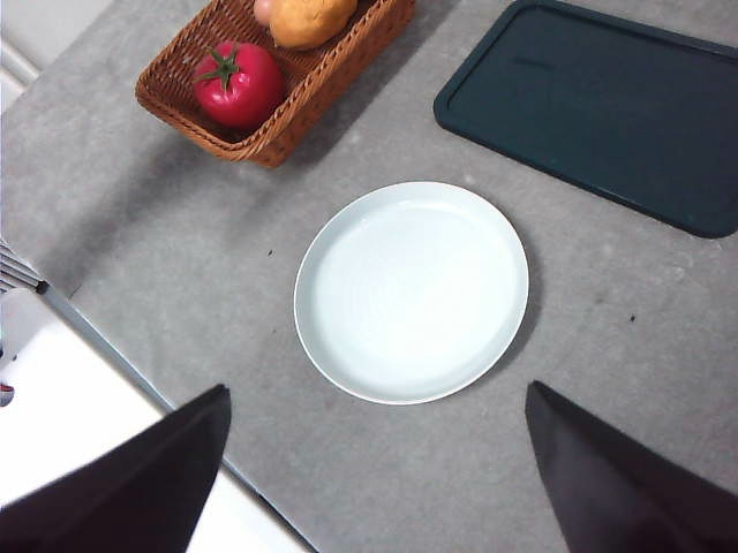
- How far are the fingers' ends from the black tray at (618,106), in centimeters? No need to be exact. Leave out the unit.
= 40
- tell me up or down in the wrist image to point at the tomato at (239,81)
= up
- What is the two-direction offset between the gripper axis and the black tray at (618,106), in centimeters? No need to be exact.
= right: 20 and up: 5
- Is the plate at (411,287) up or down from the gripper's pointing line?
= down
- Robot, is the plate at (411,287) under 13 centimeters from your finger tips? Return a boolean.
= false
